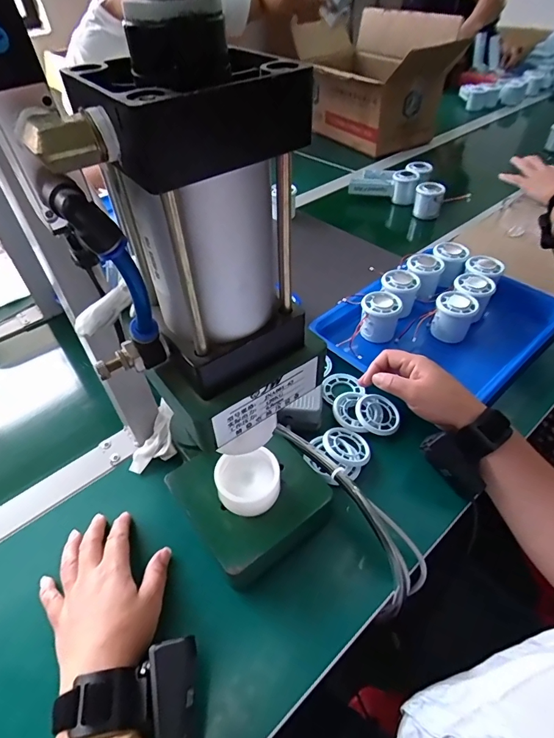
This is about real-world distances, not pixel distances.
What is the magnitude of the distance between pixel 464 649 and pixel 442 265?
546 mm

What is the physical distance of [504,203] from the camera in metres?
0.919

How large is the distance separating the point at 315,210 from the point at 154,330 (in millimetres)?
889

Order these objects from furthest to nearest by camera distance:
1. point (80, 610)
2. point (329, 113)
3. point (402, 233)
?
point (329, 113), point (402, 233), point (80, 610)

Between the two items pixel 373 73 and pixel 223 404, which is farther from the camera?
pixel 373 73

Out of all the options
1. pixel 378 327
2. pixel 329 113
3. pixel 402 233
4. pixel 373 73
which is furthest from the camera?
pixel 373 73

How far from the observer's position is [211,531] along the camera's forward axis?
37.3 centimetres

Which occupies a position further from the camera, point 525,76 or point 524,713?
point 525,76

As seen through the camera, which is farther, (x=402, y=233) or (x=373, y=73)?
(x=373, y=73)

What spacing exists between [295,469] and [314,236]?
60.2 cm

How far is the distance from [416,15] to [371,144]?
348 millimetres

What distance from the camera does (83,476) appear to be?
471 mm

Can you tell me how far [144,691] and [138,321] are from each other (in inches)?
10.71

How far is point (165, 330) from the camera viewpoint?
0.229 m

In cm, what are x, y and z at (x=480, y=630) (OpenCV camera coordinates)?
(25.5, 32.9, 51.2)

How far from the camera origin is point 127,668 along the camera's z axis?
294 millimetres

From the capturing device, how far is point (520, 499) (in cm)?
42.7

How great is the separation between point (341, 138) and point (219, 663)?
132.4 centimetres

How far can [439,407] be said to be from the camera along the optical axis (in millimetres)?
438

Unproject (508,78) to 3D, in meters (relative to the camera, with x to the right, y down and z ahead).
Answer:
(1.052, -1.318, 1.855)

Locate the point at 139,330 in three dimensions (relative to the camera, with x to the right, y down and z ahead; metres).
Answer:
(-0.070, -0.020, 0.207)

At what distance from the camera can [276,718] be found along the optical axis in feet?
1.101

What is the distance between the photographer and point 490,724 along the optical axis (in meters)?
0.265
